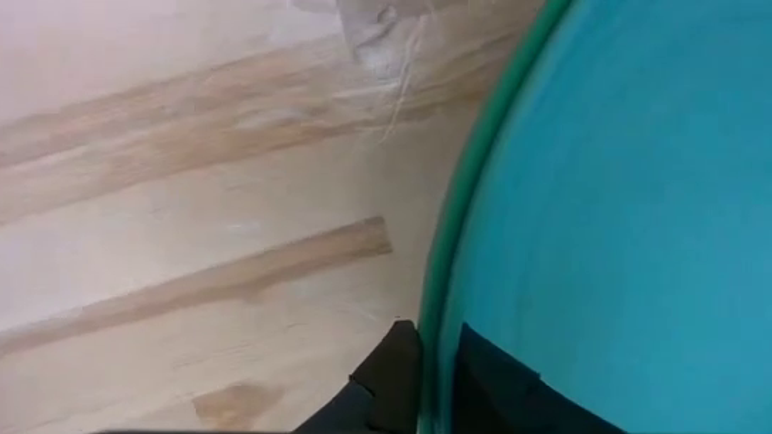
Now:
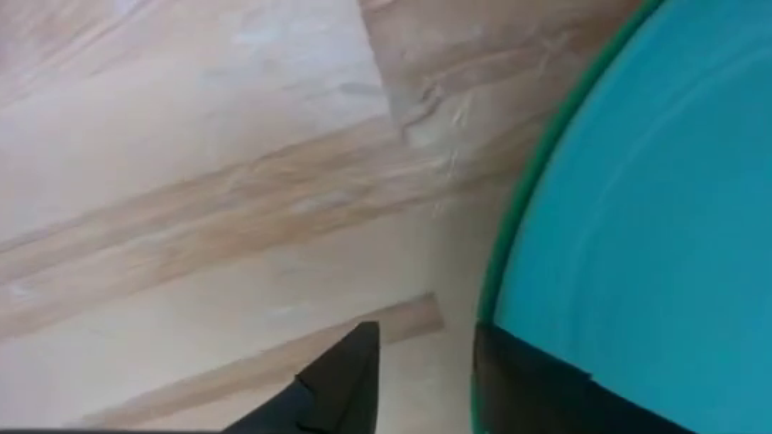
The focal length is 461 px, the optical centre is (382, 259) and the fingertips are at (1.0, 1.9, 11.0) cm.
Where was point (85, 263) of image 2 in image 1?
[31, 167]
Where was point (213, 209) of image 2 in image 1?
[160, 119]
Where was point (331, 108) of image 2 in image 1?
[284, 22]
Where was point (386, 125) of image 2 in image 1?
[339, 44]
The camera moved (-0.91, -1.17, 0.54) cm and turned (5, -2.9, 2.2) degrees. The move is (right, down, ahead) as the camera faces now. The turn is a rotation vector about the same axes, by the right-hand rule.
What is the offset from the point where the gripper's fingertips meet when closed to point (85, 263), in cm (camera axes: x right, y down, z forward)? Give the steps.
In image 1: (31, 167)
Lens distortion: small
Corrected for the turn = (31, 167) rotated by (-5, 2.9, -2.2) degrees = (68, 223)
Disparity in y = 223 - 263 = -40 px
Pixels from centre = 223 - 259 = -36 px
Depth = (focal length · move down - pixels from centre · move ahead) / disparity = (461 · (-1.17) - (-36) · 0.54) / (-40) = (-539.37 - (-19.44)) / (-40) = -519.93 / (-40) = 13.0 cm
Right of the camera = (x - centre x) · depth / focal length = (85 - 382) · 13.0 / 461 = -8.4 cm
Down from the camera = (y - centre y) · depth / focal length = (263 - 259) · 13.0 / 461 = 0.1 cm
Offset = (right, down, depth) - fingertips = (-8.4, 0.1, 13.0) - (1.0, 1.9, 11.0) = (-9.4, -1.8, 2.0) cm
Between the fingers? no
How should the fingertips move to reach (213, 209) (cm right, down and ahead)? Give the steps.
In image 1: (160, 119)
Lens distortion: small
Corrected for the turn = (160, 119) rotated by (-5, 2.9, -2.2) degrees = (188, 172)
Disparity in y = 172 - 209 = -37 px
Pixels from centre = 172 - 259 = -87 px
Depth = (focal length · move down - pixels from centre · move ahead) / disparity = (461 · (-1.17) - (-87) · 0.54) / (-37) = (-539.37 - (-46.98)) / (-37) = -492.39 / (-37) = 13.3 cm
Right of the camera = (x - centre x) · depth / focal length = (213 - 382) · 13.3 / 461 = -4.9 cm
Down from the camera = (y - centre y) · depth / focal length = (209 - 259) · 13.3 / 461 = -1.4 cm
Offset = (right, down, depth) - fingertips = (-4.9, -1.4, 13.3) - (1.0, 1.9, 11.0) = (-5.9, -3.3, 2.3) cm
Between the fingers? no
